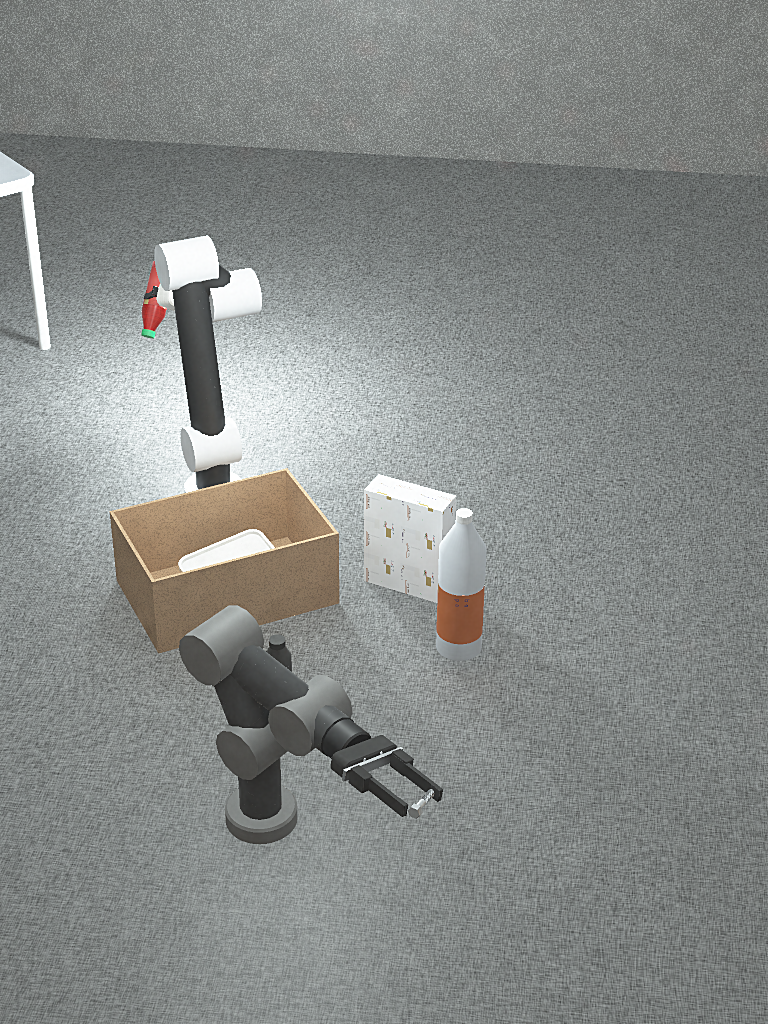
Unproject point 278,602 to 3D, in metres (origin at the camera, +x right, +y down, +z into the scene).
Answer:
(-0.206, 0.177, 3.230)

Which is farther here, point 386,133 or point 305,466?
point 386,133

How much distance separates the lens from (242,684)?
103.28 inches

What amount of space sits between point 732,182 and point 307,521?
93.59 inches

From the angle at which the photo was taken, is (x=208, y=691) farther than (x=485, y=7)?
No

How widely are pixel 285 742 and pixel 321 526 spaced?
71.4 cm

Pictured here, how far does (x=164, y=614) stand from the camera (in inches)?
122.92

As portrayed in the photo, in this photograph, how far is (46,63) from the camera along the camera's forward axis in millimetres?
5244

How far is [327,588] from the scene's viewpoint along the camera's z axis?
326.7 cm

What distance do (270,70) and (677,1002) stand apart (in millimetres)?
3502

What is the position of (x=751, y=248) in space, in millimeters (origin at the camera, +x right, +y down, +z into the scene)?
(1045, -749, 4698)

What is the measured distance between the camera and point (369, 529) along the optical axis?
328.5cm

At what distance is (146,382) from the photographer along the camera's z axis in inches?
158.89

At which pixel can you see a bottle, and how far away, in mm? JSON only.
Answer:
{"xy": [461, 590], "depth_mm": 3060}

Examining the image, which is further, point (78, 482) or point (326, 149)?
point (326, 149)

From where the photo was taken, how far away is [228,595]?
316.6 cm

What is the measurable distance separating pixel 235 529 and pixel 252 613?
0.861 ft

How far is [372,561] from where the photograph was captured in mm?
3325
